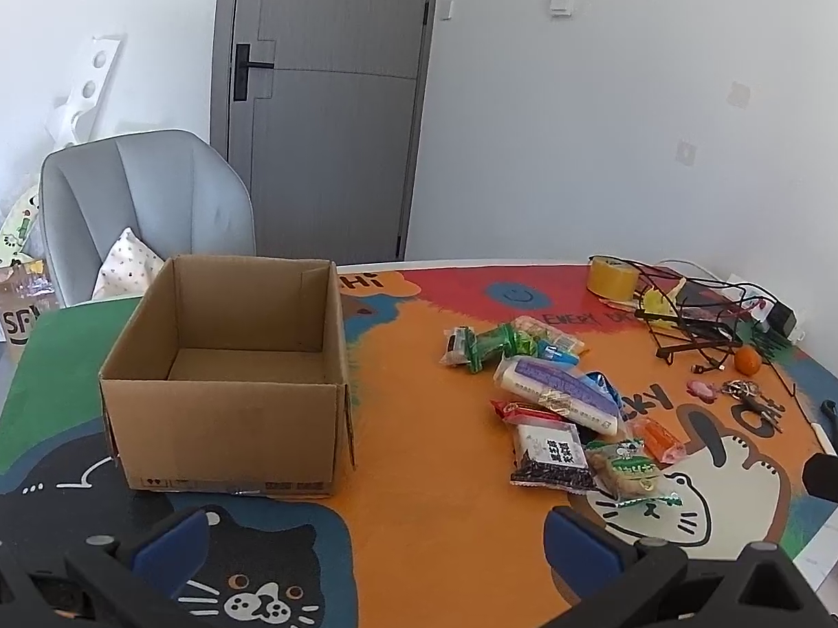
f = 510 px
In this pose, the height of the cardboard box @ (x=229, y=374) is 10.0 centimeters.
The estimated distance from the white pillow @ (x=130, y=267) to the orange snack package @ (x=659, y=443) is 88.2 centimeters.
